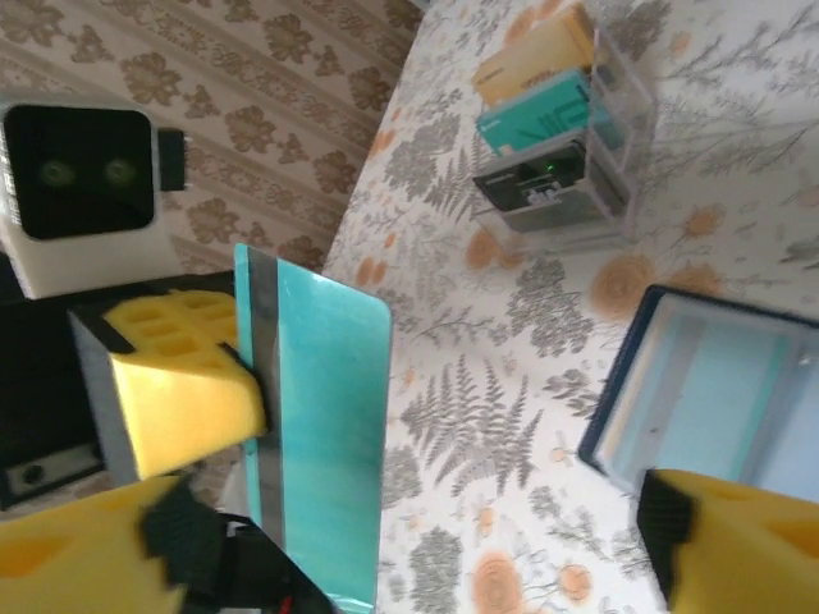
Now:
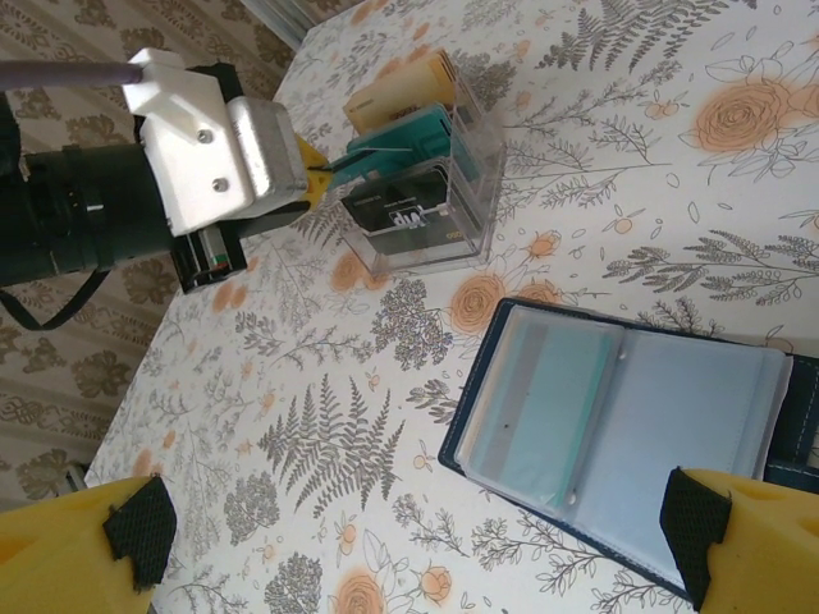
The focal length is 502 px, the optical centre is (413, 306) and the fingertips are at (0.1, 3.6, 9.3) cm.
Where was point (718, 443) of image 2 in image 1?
out of view
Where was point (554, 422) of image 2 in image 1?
[713, 431]
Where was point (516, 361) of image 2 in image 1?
[666, 358]
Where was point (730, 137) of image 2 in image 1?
out of view
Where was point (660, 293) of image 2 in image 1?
out of view
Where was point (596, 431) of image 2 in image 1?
[766, 446]
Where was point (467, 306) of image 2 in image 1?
[610, 291]
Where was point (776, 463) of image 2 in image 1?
out of view
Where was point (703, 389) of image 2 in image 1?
out of view
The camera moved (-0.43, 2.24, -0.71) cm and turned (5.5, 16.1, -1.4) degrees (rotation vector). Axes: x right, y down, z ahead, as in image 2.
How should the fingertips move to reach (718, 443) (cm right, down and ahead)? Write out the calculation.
Same point in image 1: out of view, so can't triangulate
Estimated depth: about 19.2 cm
Right of the camera: about 11.9 cm
Down from the camera: about 5.3 cm
From the fingertips = (right, down, depth) - fingertips = (11.9, 5.3, 19.2) - (0.1, 3.6, 9.3) = (11.8, 1.7, 9.9) cm
Between the fingers? no
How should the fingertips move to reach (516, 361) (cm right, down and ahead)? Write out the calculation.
Same point in image 1: (666, 358)
Lens distortion: small
Without the rotation = (666, 358) rotated by (-5.5, -16.1, 1.4) degrees = (508, 405)
Parallax in y = 405 - 361 = 44 px
Pixels from centre = 405 - 306 = 99 px
Depth = (focal length * move down - pixels from centre * move ahead) / parallax = (502 * 2.24 - 99 * (-0.71)) / 44 = (1124.48 - (-70.29)) / 44 = 1194.77 / 44 = 27.2 cm
Right of the camera = (x - centre x) * depth / focal length = (516 - 413) * 27.2 / 502 = 5.6 cm
Down from the camera = (y - centre y) * depth / focal length = (361 - 306) * 27.2 / 502 = 3.0 cm
From the fingertips = (right, down, depth) - fingertips = (5.6, 3.0, 27.2) - (0.1, 3.6, 9.3) = (5.5, -0.6, 17.9) cm
Between the fingers? no
